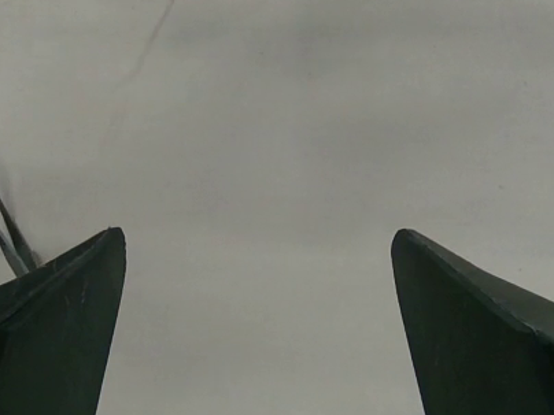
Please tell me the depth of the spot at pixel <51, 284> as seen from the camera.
It's about 0.10 metres away.

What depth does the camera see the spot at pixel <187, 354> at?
0.32 metres from the camera.

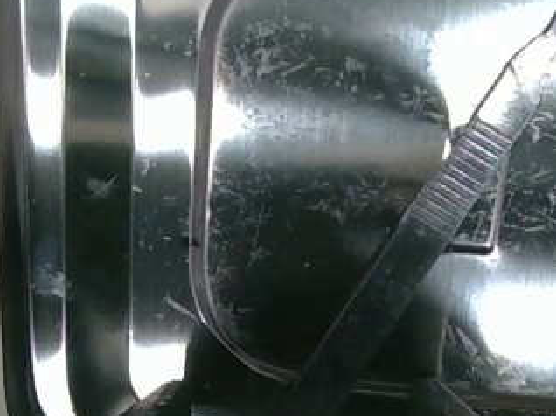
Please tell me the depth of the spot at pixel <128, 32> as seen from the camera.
It's about 0.13 metres away.

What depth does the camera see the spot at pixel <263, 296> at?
0.14 metres from the camera.

